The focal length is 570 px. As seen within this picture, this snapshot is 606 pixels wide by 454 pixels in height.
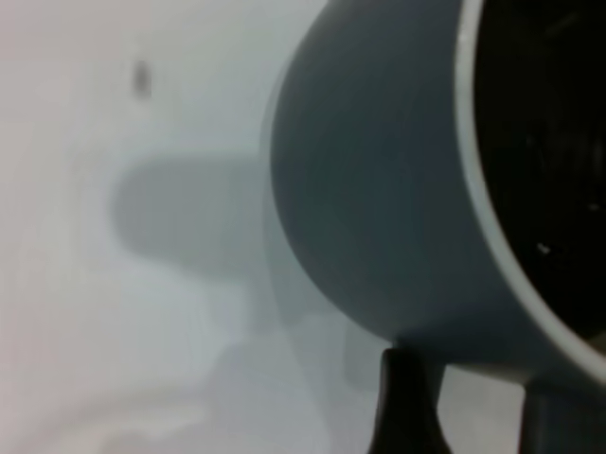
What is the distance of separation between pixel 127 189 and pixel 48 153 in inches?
0.89

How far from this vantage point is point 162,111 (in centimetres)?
16.8

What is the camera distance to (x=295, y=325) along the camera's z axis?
0.586 ft

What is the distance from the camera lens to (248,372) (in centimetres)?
17.5

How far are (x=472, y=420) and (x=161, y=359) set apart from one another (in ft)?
0.349

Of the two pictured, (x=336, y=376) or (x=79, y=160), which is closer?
(x=79, y=160)

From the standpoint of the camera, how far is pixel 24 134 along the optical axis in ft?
0.519

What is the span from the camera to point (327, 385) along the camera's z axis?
181mm

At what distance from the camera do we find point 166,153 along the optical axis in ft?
0.551

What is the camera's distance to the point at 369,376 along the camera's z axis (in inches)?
7.30

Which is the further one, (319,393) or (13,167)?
(319,393)

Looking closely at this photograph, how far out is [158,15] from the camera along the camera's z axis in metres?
0.167

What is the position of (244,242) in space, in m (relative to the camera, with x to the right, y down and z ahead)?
(-0.016, 0.003, 0.174)

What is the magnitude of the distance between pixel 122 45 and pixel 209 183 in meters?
0.045

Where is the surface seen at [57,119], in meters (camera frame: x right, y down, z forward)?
(-0.066, -0.031, 0.160)
